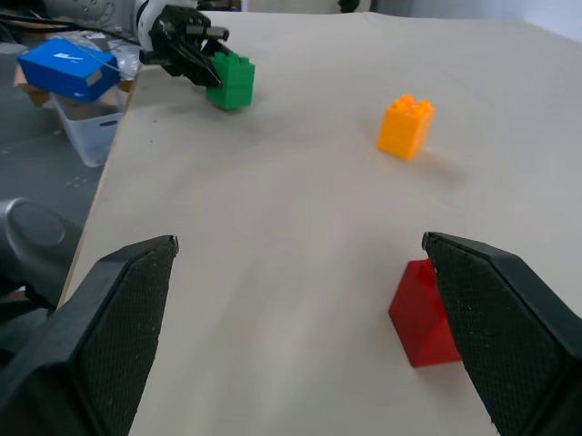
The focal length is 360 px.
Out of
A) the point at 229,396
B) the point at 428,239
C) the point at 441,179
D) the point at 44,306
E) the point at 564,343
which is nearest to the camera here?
the point at 564,343

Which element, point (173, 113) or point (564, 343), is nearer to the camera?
point (564, 343)

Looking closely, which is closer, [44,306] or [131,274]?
[131,274]

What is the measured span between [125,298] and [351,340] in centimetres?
13.1

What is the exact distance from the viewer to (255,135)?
0.316 meters

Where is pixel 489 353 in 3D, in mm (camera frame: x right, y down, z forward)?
(41, 28, 72)

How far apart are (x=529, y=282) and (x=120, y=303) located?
7.8 centimetres

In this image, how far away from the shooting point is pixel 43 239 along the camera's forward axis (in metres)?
0.364

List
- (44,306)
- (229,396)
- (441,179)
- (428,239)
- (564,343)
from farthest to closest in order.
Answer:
(44,306) → (441,179) → (229,396) → (428,239) → (564,343)

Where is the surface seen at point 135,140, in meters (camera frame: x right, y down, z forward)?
(-0.126, -0.065, 0.299)

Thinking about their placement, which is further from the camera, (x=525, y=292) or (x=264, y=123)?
(x=264, y=123)

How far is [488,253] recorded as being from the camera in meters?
0.077

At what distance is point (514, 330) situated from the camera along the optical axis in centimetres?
6.5

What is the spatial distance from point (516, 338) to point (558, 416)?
13mm

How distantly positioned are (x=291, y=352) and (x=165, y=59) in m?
0.297

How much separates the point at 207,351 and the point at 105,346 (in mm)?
113

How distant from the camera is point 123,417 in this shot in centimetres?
6.7

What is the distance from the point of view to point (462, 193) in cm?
26.9

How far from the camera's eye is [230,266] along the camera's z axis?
0.204 metres

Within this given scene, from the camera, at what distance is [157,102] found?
0.351 metres

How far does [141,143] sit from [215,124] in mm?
67

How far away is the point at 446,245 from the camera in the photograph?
3.65 inches

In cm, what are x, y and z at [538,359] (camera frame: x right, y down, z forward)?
(4.3, 2.4, 6.0)
